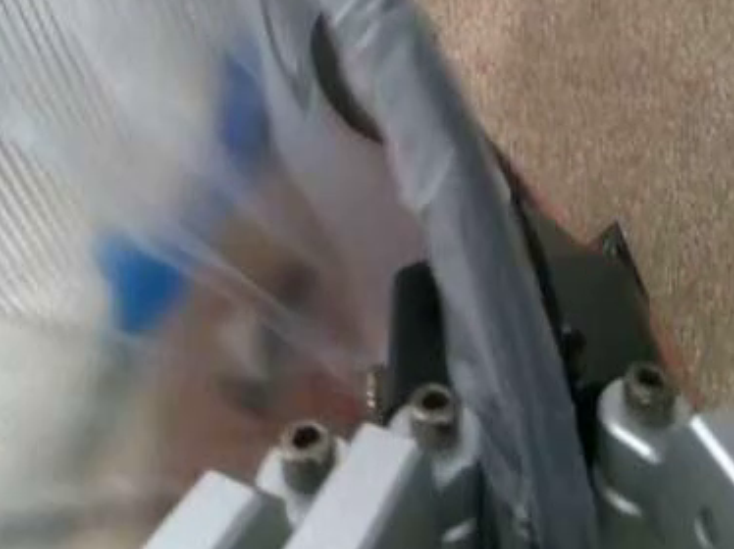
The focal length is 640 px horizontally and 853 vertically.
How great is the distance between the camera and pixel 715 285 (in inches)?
12.09

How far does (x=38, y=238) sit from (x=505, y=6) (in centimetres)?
32.7

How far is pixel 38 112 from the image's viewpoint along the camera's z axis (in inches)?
6.81

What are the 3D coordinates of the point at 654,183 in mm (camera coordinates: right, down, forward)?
(159, -38, 336)

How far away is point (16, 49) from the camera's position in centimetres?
16.5

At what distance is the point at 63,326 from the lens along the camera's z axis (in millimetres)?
190

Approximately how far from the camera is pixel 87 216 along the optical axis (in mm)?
182

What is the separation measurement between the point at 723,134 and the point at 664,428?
0.283 m

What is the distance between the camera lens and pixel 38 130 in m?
0.175

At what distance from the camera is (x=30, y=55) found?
165 mm

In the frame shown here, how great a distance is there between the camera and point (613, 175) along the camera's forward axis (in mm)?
353

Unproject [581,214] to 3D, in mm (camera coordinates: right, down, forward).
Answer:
(126, -26, 362)

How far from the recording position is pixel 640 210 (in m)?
0.338

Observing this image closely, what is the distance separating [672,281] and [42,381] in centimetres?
28.5

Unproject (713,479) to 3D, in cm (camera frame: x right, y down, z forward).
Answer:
(4.1, 1.8, 7.2)

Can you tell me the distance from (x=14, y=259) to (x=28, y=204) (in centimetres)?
1.4
